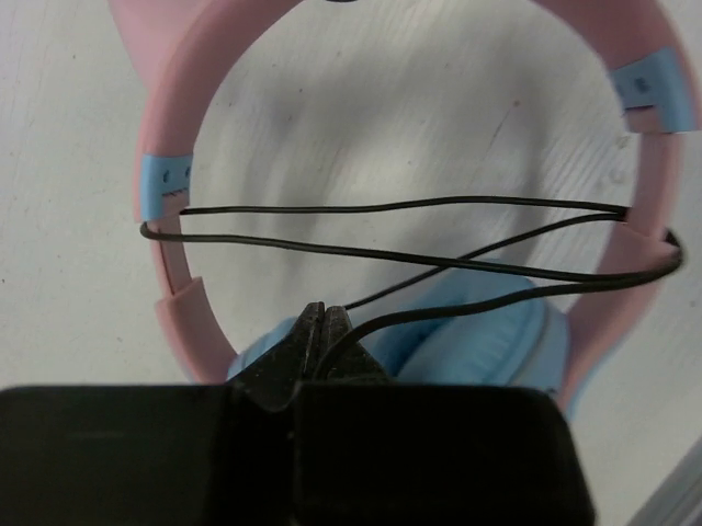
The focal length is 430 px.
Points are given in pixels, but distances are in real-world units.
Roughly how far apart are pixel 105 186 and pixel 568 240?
239 millimetres

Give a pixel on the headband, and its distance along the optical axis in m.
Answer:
(174,121), 0.135 m

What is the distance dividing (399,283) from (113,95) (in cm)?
17.7

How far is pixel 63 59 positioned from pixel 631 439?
13.74 inches

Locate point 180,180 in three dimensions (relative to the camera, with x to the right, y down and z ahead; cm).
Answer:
(-5.8, -3.0, 14.8)

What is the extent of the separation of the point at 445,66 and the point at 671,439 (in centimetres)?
20.9

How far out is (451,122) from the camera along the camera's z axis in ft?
0.638

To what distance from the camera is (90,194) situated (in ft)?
0.765

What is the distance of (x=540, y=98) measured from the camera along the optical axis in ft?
0.610

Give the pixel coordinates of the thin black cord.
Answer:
(407, 206)

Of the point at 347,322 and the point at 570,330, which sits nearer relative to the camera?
the point at 347,322

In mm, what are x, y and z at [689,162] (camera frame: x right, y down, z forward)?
(148, -44, 181)

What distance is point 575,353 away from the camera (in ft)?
0.486

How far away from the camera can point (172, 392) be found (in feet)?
0.108

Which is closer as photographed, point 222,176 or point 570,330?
point 570,330

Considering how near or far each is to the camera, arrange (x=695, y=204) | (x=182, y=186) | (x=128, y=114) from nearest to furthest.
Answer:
1. (x=182, y=186)
2. (x=695, y=204)
3. (x=128, y=114)

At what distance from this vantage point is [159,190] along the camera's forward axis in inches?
5.53

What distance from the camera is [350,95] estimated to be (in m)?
0.200

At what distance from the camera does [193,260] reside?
0.756 feet

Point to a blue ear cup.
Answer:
[473, 328]
